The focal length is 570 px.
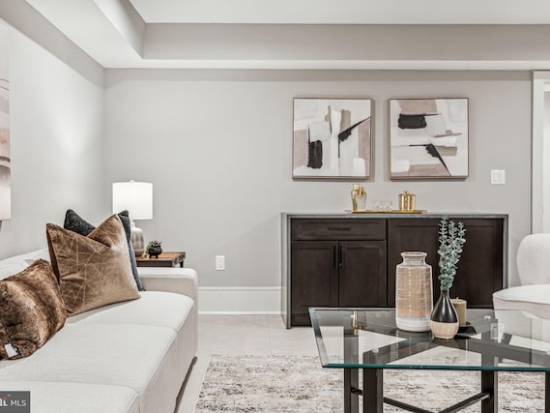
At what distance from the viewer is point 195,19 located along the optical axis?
14.3ft

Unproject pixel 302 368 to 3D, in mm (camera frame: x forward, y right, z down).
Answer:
(3247, 155, 927)

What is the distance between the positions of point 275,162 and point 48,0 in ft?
7.42

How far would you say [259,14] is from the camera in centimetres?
425

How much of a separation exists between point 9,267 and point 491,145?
3.93 metres

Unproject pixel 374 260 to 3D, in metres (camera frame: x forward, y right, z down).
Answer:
(4.34, 0.76, 0.42)

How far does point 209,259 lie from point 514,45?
9.97 feet

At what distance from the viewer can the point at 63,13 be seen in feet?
10.8

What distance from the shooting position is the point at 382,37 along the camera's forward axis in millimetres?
4492

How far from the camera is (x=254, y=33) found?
4.46 m

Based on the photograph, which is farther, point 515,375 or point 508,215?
point 508,215

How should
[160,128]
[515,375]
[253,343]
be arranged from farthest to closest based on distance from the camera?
[160,128] > [253,343] > [515,375]

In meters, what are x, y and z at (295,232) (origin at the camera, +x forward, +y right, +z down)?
(4.32, 0.16, 0.20)

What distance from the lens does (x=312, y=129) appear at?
4.78m

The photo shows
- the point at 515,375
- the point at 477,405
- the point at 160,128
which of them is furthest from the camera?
the point at 160,128

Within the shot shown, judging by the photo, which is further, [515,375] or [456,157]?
[456,157]

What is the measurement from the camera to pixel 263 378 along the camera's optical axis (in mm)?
3039

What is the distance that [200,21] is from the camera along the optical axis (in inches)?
173

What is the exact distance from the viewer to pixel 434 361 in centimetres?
193

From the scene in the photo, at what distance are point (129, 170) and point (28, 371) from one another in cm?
311

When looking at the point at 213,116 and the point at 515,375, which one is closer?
the point at 515,375

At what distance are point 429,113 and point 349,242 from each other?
137 cm

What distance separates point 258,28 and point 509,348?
3.22 m
